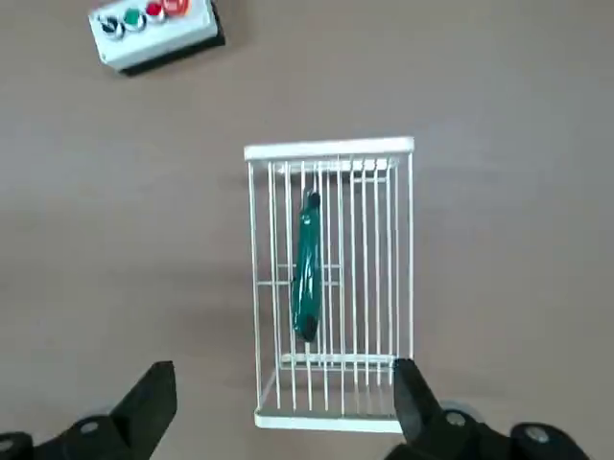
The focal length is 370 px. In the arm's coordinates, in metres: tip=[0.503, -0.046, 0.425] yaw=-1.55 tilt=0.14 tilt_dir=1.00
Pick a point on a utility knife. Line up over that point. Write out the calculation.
Utility knife: pixel (308, 267)
Spot straight below the gripper: (335, 257)
Gap right in the image ≈ -0.025 m
Gap up in the image ≈ 0.001 m
Image right, in the arm's axes = (cos(yaw), sin(yaw)) = (cos(-1.55), sin(-1.55)) = (0.021, -1.000)
Image up, in the arm's axes = (-sin(yaw), cos(yaw)) = (1.000, 0.021)
Move = gap right * image right + gap up * image up = -0.025 * (0.021, -1.000) + 0.001 * (1.000, 0.021) = (0.000, 0.025) m
Goal = tip + move = (0.503, -0.046) + (0.000, 0.025) = (0.503, -0.021) m
Distance to move = sqrt(0.000^2 + 0.025^2) = 0.025 m
Lined up before the move (within 0.02 m)? 0.025 >= 0.02, so no
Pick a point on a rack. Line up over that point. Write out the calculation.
Rack: pixel (402, 248)
Spot straight below the gripper: (335, 257)
Gap right in the image ≈ 0.099 m
Gap up in the image ≈ 0.012 m
Image right, in the arm's axes = (cos(yaw), sin(yaw)) = (cos(-1.55), sin(-1.55)) = (0.021, -1.000)
Image up, in the arm's axes = (-sin(yaw), cos(yaw)) = (1.000, 0.021)
Move = gap right * image right + gap up * image up = 0.099 * (0.021, -1.000) + 0.012 * (1.000, 0.021) = (0.014, -0.099) m
Goal = tip + move = (0.503, -0.046) + (0.014, -0.099) = (0.517, -0.145) m
Distance to move = sqrt(0.014^2 + (-0.099)^2) = 0.100 m
Lined up before the move (within 0.02 m)? 0.100 >= 0.02, so no
